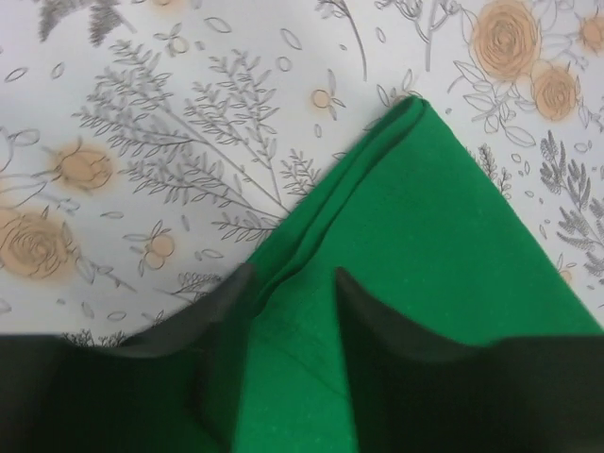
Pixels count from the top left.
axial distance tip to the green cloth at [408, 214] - 4.3 cm
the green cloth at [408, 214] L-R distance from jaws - 5.8 cm right
